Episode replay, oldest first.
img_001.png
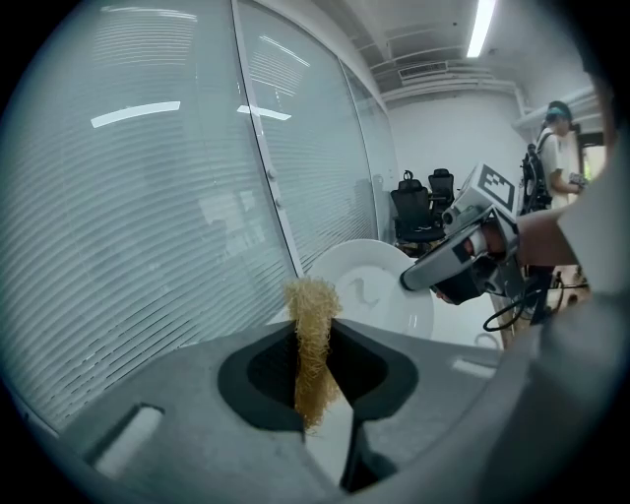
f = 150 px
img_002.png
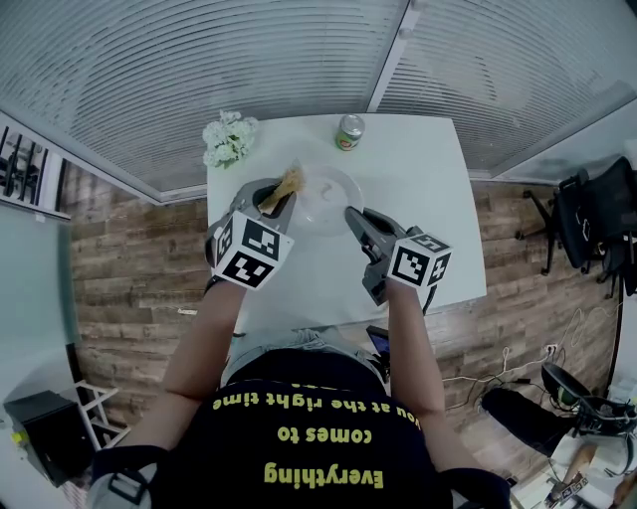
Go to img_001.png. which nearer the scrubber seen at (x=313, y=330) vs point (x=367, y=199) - The scrubber seen at (x=313, y=330).
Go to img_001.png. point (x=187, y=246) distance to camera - 12 inches.
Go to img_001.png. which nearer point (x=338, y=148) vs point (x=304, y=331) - Point (x=304, y=331).
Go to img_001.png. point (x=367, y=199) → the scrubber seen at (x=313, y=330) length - 49 inches.
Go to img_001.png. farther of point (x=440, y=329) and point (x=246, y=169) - Point (x=246, y=169).
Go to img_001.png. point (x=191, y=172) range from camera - 11 inches.
